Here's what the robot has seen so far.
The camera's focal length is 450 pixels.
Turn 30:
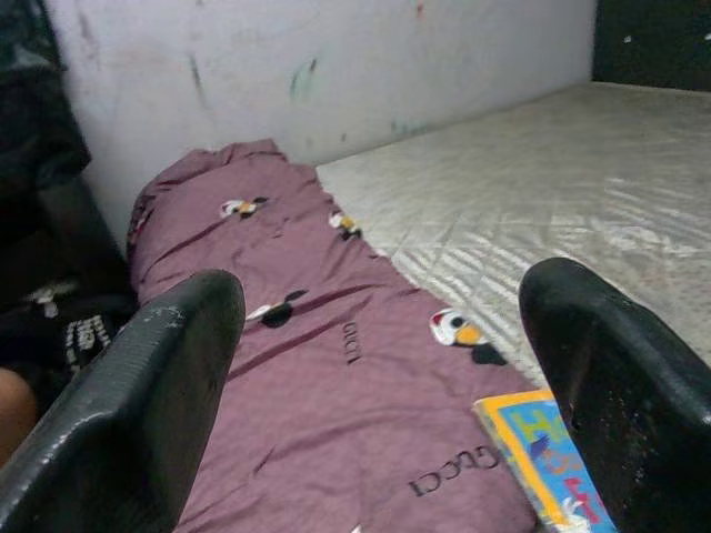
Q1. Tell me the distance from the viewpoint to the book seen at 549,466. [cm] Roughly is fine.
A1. about 44 centimeters

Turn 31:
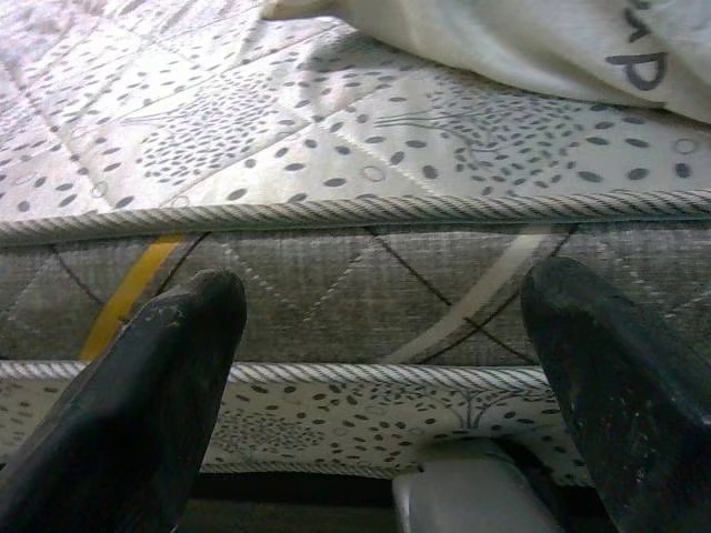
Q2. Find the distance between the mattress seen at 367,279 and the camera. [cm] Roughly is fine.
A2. about 18 centimeters

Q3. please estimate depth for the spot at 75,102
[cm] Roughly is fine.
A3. about 29 centimeters

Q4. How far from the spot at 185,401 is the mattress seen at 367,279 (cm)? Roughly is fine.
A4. about 11 centimeters

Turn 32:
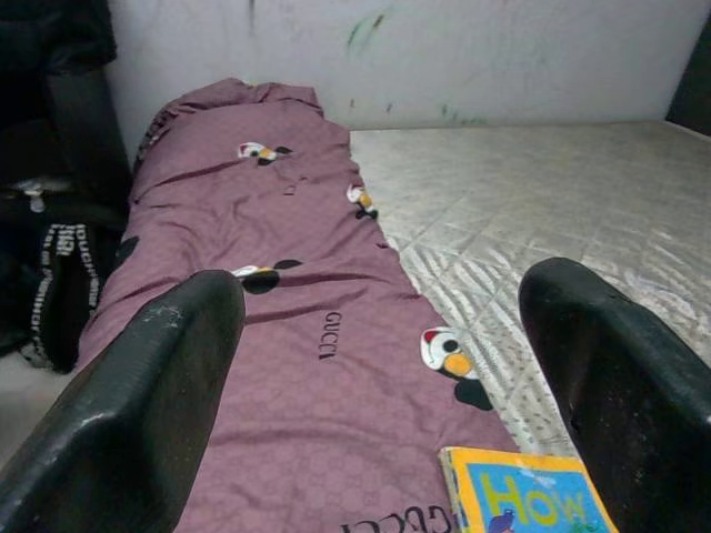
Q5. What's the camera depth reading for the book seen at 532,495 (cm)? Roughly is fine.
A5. about 43 centimeters

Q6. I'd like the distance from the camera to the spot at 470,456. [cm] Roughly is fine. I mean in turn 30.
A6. about 44 centimeters

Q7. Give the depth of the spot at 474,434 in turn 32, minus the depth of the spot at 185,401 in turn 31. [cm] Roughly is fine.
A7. 41 centimeters

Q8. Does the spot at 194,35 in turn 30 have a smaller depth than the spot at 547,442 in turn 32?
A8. no

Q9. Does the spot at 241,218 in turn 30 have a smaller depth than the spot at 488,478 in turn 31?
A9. no

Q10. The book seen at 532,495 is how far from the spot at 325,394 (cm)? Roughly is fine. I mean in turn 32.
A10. about 23 centimeters

